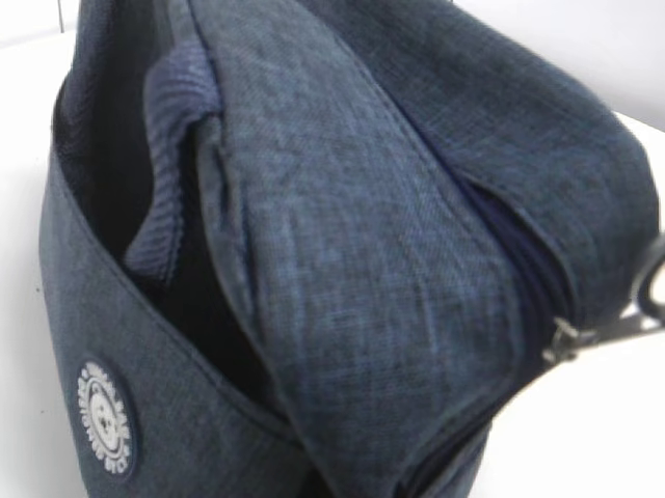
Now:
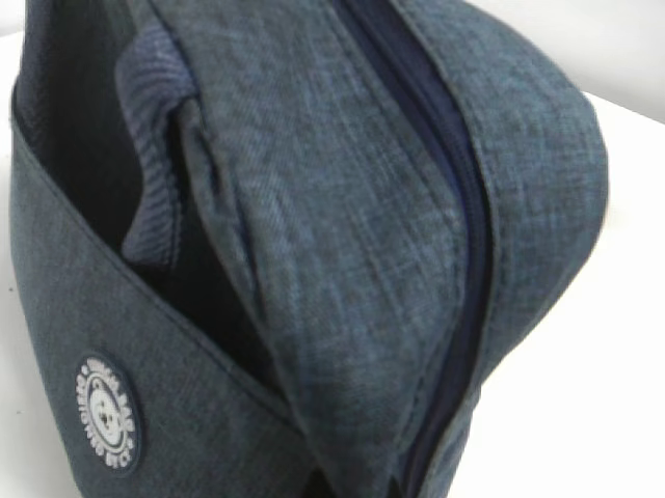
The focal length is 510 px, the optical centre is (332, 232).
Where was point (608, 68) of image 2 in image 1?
[624, 89]
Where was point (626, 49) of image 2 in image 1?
[642, 70]
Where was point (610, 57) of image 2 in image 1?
[626, 77]
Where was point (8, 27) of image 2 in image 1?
[28, 29]
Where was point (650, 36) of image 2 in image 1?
out of view
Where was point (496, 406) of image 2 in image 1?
[501, 427]
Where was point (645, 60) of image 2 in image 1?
[662, 82]
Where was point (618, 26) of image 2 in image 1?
[635, 47]
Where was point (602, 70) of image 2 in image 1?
[617, 90]
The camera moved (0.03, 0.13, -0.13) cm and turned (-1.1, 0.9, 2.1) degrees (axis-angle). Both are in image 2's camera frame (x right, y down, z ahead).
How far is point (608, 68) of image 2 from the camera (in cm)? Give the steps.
Same point in image 1: (624, 89)
Lens distortion: small
Without the rotation = (624, 89) rotated by (1.1, -0.9, -2.1) degrees = (610, 69)
Parallax in x = 610 − 608 = 2 px, too small to triangulate
Depth by eye ≈ 54.2 cm
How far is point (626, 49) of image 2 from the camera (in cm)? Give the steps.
Same point in image 1: (642, 70)
Lens distortion: small
Without the rotation = (642, 70) rotated by (1.1, -0.9, -2.1) degrees = (627, 50)
Parallax in x = 627 − 626 = 1 px, too small to triangulate
Depth by eye ≈ 52.5 cm
